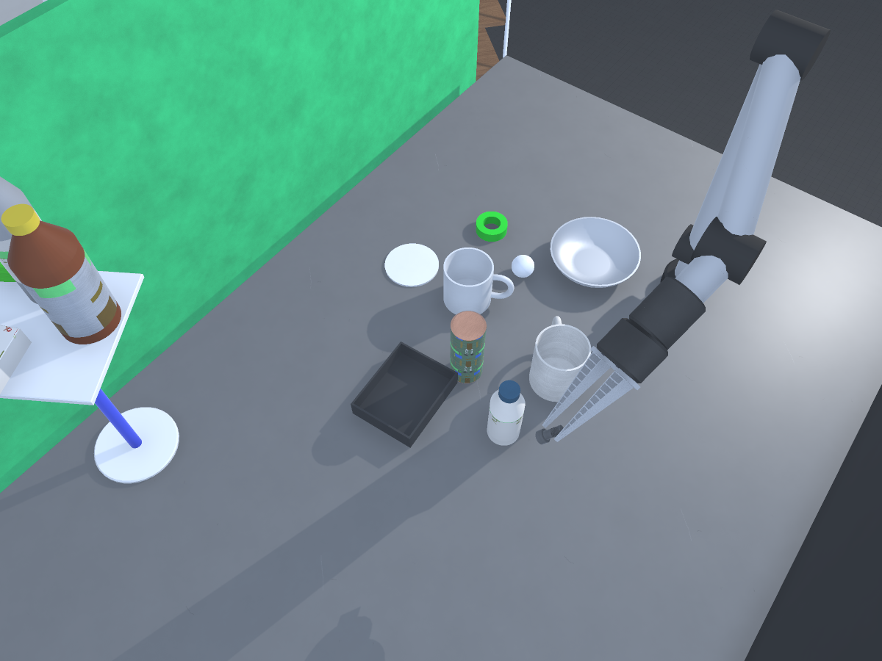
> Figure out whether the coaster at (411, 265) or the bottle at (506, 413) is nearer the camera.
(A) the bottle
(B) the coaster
(A)
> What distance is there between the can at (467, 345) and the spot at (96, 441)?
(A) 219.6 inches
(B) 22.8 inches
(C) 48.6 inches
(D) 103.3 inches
(B)
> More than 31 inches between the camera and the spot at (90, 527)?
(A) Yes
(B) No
(A)
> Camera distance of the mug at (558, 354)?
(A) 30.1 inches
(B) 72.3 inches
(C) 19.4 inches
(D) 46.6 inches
(D)
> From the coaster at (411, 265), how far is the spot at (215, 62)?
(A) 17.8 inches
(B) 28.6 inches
(A)
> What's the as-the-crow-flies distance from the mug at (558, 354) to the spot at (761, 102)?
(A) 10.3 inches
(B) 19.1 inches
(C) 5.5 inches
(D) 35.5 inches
(B)
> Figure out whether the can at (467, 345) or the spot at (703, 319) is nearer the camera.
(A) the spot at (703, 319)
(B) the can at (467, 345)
(B)
